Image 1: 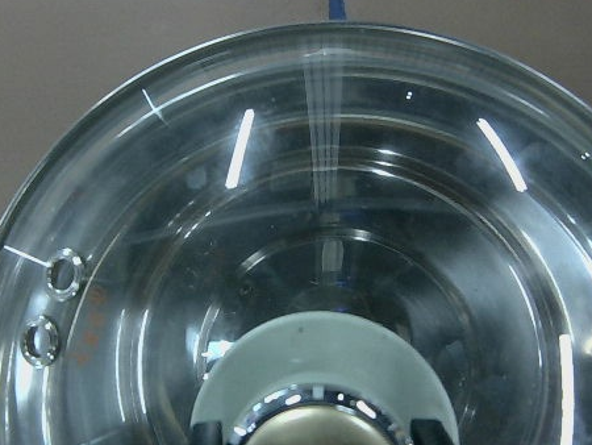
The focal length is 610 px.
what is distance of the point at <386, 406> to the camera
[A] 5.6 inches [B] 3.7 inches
[A]
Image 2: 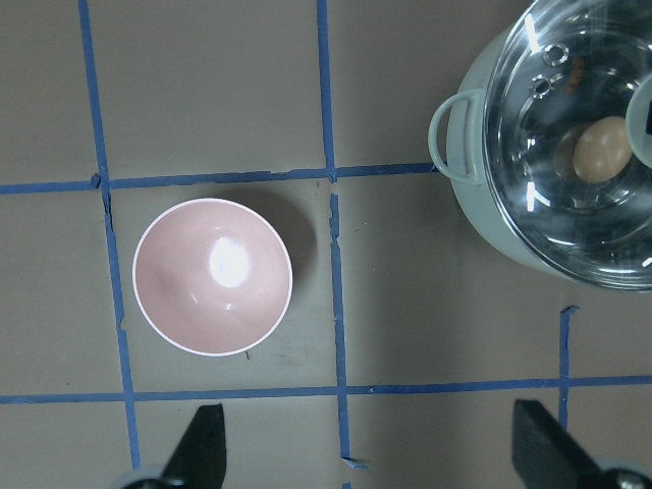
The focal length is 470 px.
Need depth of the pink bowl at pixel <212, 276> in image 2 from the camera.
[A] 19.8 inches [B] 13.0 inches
[A]
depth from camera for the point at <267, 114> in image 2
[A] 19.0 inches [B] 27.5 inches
[A]
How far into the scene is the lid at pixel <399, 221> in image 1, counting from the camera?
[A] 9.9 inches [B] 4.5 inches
[A]
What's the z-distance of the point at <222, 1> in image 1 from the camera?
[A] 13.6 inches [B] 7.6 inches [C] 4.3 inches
[A]
